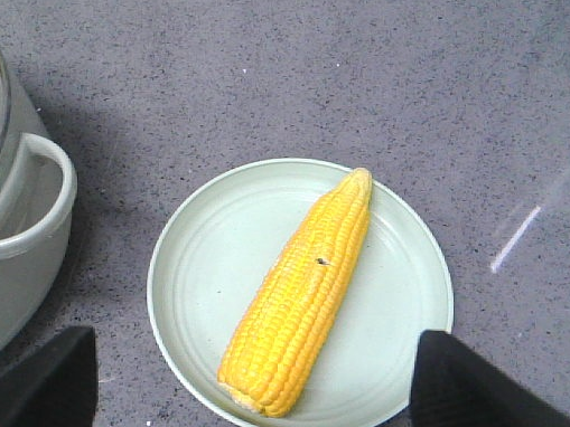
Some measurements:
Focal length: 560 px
Measure the width of the corn located at (283, 329) from the image. Roughly is fine. Spell it out.

Five centimetres.

Find the distance between the white plate located at (223, 237) and the camera. Roughly is fine. Spell it out.

Thirty-nine centimetres.

What's the camera's distance to the corn located at (283, 329)? Roughly is fine. Spell it out.

Thirty-two centimetres.

